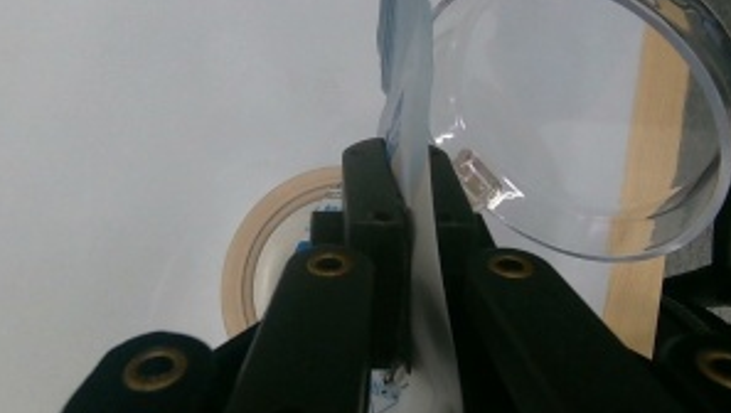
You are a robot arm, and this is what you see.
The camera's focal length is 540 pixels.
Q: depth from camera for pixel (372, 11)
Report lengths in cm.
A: I'd say 29.0cm.
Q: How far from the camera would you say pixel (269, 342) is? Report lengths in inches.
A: Roughly 2.5in from the viewpoint.
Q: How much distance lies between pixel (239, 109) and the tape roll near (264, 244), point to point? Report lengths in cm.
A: They're about 12.1cm apart.
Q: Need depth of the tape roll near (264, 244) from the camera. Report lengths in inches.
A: Depth: 6.6in.
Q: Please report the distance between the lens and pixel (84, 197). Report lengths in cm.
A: About 24.6cm.
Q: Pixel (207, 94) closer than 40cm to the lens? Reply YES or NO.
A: YES
